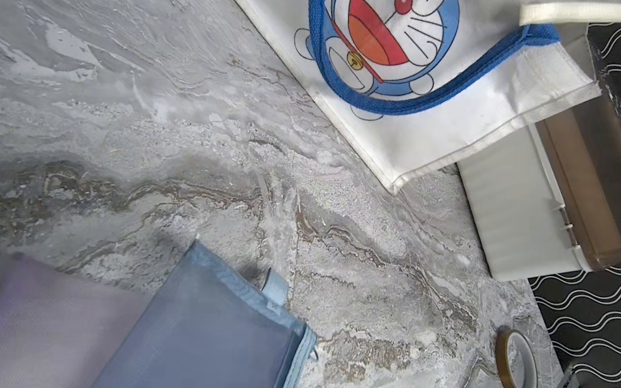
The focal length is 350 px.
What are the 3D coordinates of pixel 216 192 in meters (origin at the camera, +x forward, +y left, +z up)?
(0.277, 0.071, 0.000)

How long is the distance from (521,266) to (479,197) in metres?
0.10

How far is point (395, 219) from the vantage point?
396 millimetres

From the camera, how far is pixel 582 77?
26.3 cm

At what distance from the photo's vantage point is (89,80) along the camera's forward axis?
0.24m

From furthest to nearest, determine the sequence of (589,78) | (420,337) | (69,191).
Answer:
(420,337), (589,78), (69,191)

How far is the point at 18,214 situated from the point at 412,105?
281 mm

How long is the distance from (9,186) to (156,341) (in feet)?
0.38

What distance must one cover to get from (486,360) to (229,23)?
18.76 inches

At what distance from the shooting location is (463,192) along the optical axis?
50.5 centimetres

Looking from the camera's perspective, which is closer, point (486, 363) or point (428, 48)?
point (428, 48)

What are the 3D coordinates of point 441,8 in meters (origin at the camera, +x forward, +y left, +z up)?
(0.275, -0.105, 0.138)

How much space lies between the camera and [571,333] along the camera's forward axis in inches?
22.79

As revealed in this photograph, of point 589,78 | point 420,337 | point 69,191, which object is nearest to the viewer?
point 69,191

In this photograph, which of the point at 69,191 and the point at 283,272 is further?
the point at 283,272

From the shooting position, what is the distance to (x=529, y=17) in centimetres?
22.9

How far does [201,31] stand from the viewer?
30.1 centimetres

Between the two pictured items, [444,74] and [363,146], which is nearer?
[444,74]

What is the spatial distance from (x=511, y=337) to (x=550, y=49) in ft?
1.17

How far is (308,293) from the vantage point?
305mm

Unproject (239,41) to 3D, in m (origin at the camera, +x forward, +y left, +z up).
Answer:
(0.320, 0.060, 0.125)

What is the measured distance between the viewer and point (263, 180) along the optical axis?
0.30 m

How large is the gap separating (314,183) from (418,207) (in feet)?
0.53
